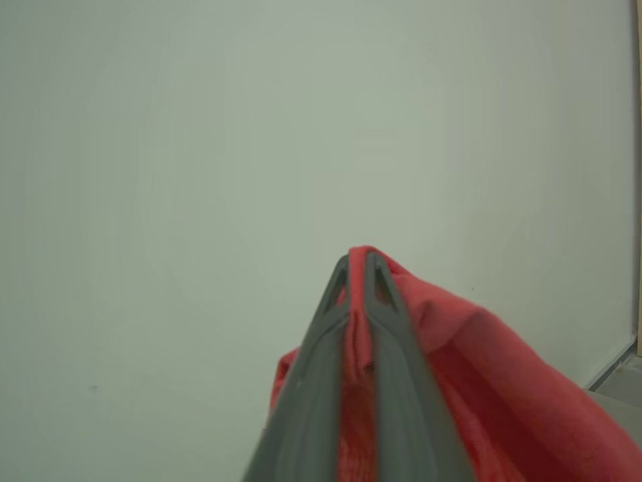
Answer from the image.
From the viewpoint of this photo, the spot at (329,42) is 0.48 meters away.
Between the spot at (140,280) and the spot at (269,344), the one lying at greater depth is the spot at (269,344).
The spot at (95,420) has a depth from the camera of 0.37 meters.
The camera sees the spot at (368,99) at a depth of 0.51 meters.
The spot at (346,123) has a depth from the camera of 0.50 meters.
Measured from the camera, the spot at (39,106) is 0.34 meters away.
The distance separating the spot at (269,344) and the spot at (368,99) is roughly 0.40 meters.
